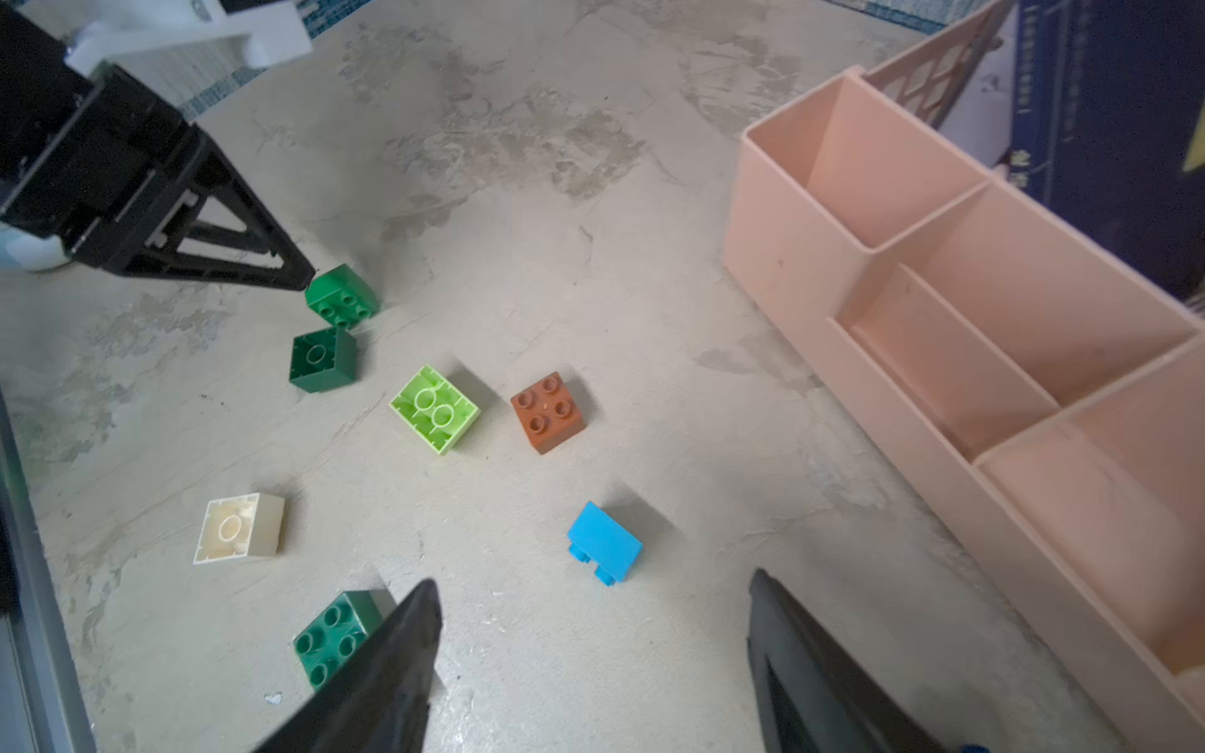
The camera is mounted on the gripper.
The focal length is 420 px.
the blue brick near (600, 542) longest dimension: 3.1cm
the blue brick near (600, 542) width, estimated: 2.2cm
